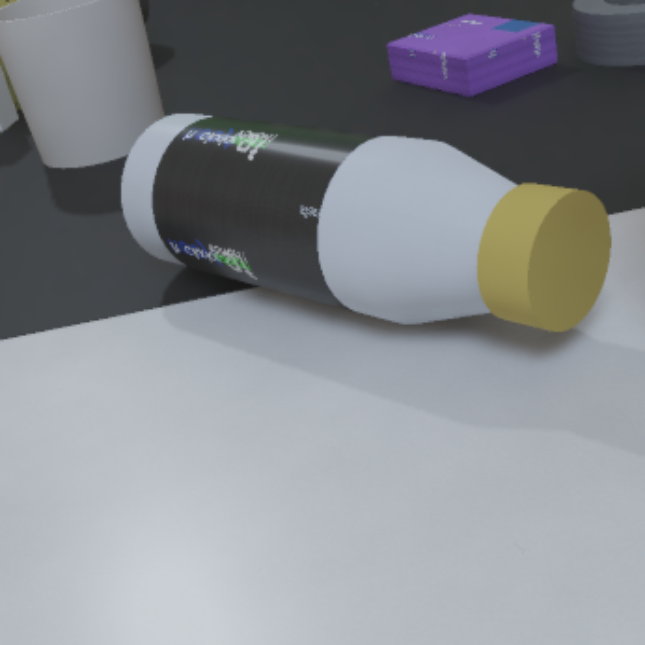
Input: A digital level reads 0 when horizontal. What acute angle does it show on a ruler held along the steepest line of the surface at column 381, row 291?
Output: 76°
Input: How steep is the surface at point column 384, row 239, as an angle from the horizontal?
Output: 68°
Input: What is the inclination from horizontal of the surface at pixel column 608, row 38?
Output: 90°
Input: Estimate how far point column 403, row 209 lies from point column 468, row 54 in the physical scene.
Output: 19.1 cm
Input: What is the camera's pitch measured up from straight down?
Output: 64°
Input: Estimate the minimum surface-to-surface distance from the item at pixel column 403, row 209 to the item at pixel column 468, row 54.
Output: 11.8 cm
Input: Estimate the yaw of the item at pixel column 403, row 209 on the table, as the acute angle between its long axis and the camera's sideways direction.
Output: 45°
